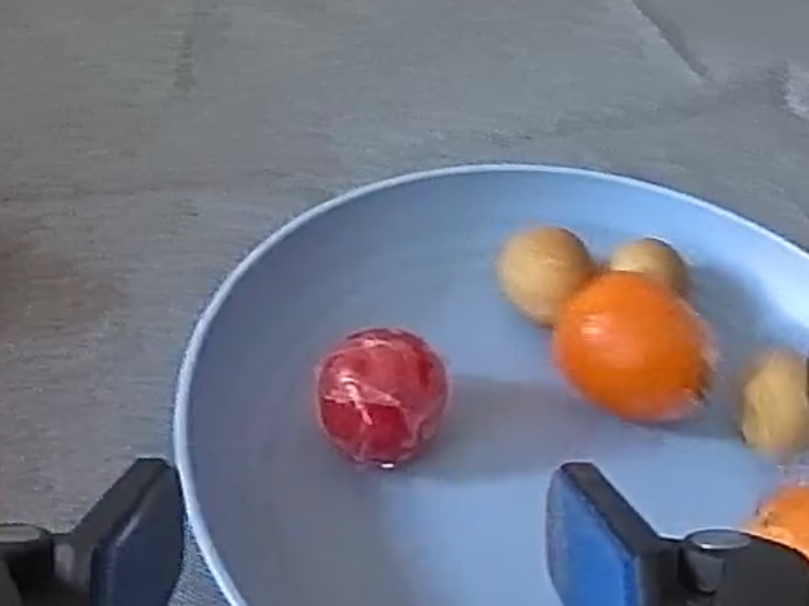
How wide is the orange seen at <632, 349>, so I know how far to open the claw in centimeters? about 4 cm
